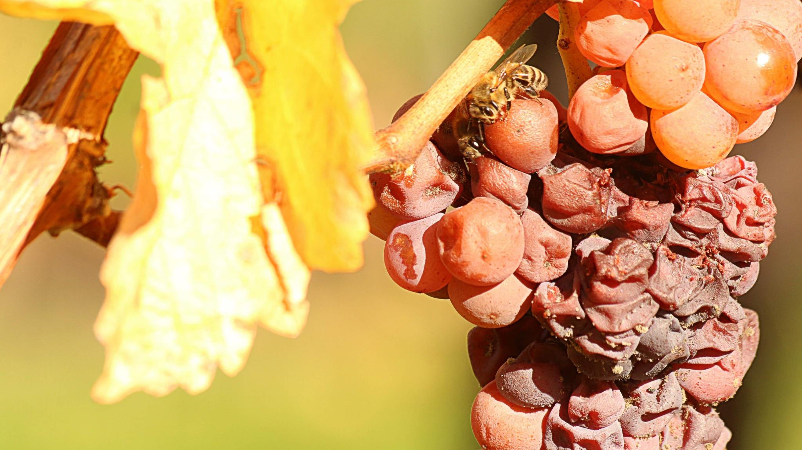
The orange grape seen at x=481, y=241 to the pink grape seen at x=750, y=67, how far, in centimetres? ~3.8 cm
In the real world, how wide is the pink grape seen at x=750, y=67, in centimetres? Roughly 1.1 cm.
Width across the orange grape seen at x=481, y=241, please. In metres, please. Best guess: 0.011 m.
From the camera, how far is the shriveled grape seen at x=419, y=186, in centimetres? About 12.3 cm from the camera.
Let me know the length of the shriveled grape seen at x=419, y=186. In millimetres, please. That's around 12 mm.
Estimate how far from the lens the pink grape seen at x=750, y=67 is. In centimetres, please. Looks like 11.0 cm.
